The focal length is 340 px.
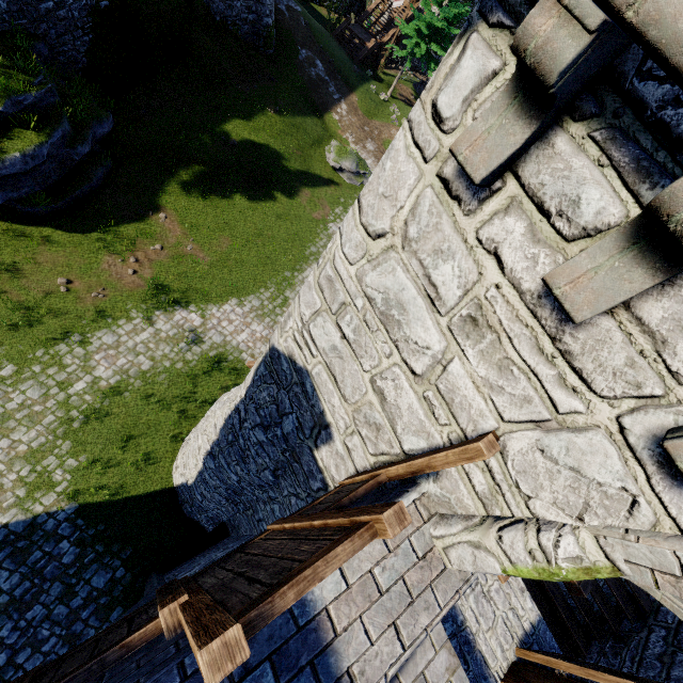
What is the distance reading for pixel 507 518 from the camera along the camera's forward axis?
269cm

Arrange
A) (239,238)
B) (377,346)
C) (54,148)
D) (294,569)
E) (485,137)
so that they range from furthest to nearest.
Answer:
(239,238), (54,148), (377,346), (485,137), (294,569)

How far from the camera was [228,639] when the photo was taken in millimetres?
1303

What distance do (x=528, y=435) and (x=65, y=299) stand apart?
627 inches

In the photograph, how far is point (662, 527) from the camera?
6.29ft

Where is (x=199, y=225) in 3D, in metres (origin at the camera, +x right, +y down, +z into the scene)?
(-7.16, -5.82, 17.17)

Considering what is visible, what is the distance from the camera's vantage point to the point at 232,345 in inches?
593

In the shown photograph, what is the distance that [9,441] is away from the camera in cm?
1041

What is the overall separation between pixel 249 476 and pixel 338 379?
4.39m

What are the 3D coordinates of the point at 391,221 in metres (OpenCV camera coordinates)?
(0.42, -1.02, 2.91)

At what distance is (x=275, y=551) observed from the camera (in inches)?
95.6

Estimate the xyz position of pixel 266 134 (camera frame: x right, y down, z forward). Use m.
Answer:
(-4.76, -13.07, 21.61)

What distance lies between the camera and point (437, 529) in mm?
3141

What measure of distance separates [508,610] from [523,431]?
13.5 feet

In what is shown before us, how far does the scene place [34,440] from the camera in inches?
421

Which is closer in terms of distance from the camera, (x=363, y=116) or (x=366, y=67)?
(x=363, y=116)

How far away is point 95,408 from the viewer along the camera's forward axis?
38.6ft

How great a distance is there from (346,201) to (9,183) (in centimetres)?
1723

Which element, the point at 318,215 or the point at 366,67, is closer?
the point at 318,215

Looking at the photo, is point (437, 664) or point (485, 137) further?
point (437, 664)

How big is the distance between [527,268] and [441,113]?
1.22m

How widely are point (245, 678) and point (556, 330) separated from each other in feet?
9.63

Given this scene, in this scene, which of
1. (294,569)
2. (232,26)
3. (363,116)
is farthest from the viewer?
(363,116)
